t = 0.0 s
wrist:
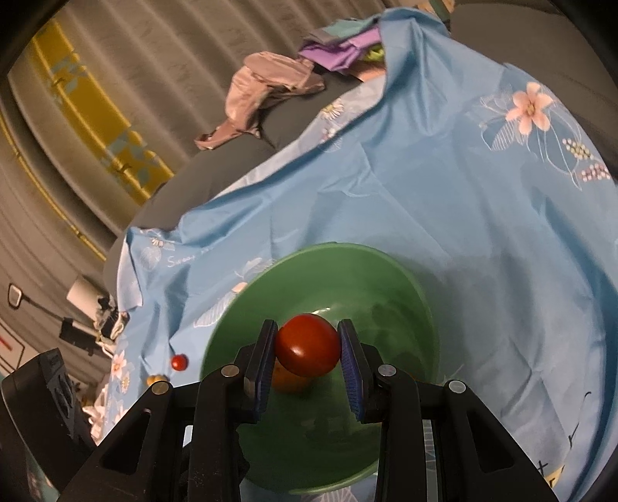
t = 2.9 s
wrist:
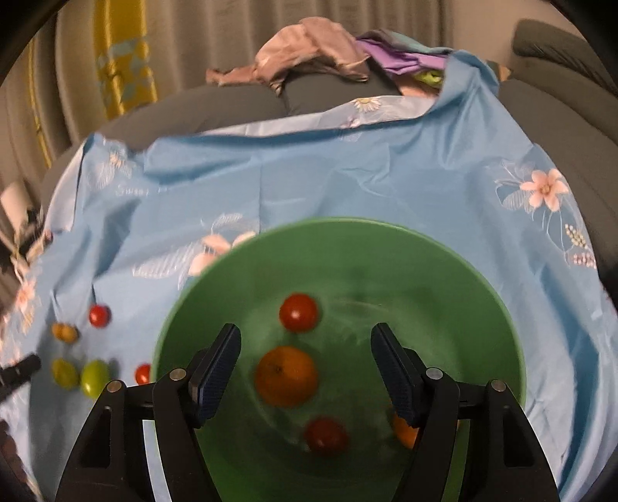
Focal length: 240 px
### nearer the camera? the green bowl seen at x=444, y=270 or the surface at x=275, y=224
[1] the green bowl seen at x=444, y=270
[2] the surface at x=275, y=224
[1]

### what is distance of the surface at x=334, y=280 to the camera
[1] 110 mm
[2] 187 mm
[2]

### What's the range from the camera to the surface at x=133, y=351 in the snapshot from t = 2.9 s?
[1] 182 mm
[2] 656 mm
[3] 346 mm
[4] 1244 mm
[1]

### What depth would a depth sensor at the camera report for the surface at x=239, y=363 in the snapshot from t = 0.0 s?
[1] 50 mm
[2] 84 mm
[2]

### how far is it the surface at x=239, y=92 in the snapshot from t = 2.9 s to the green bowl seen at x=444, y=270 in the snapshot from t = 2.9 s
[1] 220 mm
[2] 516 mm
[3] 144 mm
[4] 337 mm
[2]

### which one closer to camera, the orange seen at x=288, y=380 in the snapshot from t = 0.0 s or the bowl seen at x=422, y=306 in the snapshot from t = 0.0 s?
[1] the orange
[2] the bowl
[2]

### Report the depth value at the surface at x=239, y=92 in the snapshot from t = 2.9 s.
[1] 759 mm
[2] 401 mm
[2]

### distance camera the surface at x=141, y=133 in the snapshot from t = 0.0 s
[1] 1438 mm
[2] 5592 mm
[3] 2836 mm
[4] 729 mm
[4]

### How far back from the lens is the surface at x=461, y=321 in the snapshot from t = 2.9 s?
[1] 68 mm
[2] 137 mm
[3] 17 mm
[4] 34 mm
[2]

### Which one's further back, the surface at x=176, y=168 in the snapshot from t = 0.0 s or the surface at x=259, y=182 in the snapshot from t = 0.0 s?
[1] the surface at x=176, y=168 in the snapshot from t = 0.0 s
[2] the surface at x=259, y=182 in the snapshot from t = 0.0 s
[1]

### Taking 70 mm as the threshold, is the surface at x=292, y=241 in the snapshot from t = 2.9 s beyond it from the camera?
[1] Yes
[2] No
[1]

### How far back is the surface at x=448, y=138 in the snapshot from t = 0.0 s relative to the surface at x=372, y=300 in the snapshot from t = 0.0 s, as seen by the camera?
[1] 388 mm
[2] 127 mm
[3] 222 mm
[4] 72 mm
[2]

